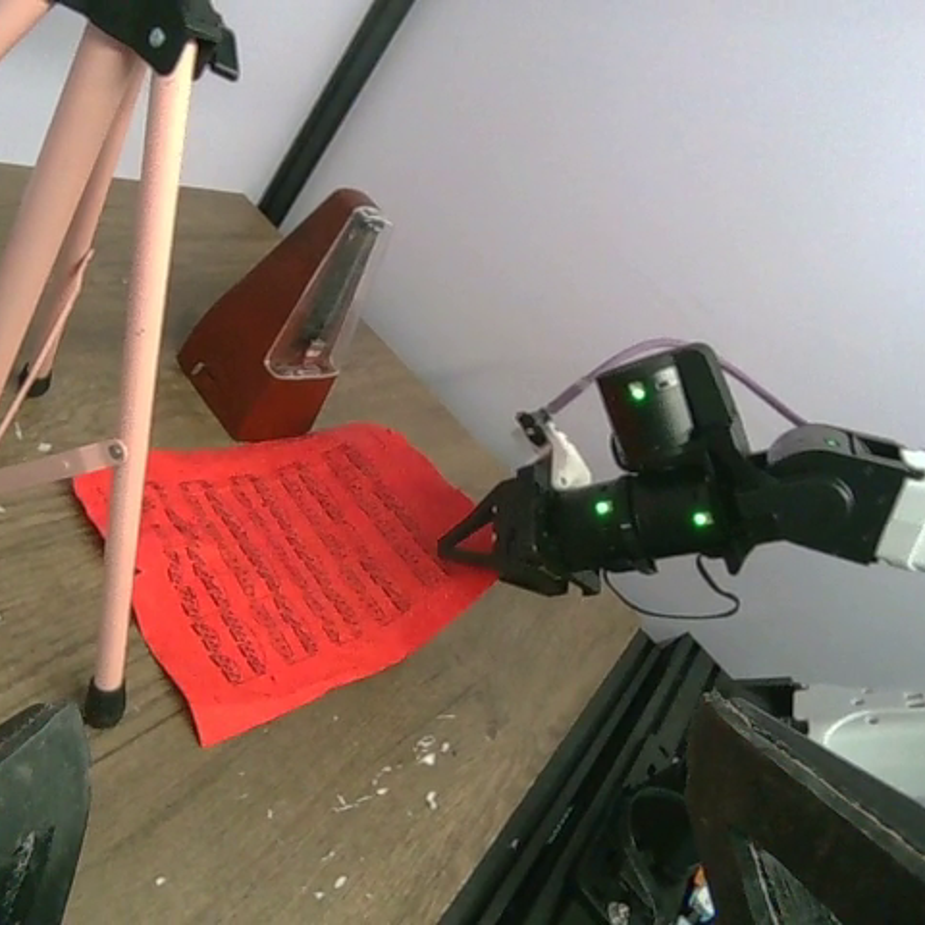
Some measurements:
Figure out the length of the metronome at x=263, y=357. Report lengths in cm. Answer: 19
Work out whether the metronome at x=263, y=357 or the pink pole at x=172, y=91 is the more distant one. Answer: metronome
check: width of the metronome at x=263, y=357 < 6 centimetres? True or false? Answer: false
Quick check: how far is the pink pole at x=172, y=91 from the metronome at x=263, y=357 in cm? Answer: 33
